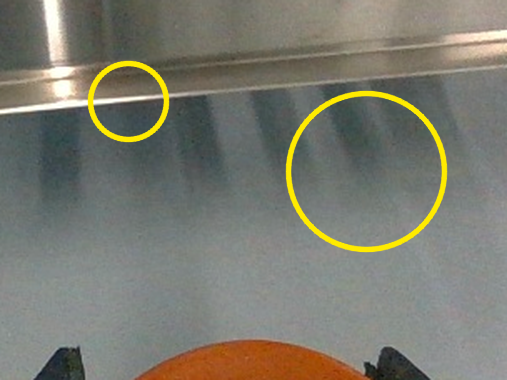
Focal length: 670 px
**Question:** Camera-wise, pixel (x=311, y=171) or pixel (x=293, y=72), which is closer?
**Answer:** pixel (x=293, y=72)

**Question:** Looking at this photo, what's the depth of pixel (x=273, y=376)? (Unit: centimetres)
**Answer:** 8

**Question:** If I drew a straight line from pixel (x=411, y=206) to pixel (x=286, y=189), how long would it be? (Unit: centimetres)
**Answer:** 15

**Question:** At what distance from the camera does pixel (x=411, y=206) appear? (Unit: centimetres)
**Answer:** 81

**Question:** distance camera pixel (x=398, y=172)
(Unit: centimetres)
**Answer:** 84

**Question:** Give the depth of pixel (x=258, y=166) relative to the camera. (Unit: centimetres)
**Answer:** 82

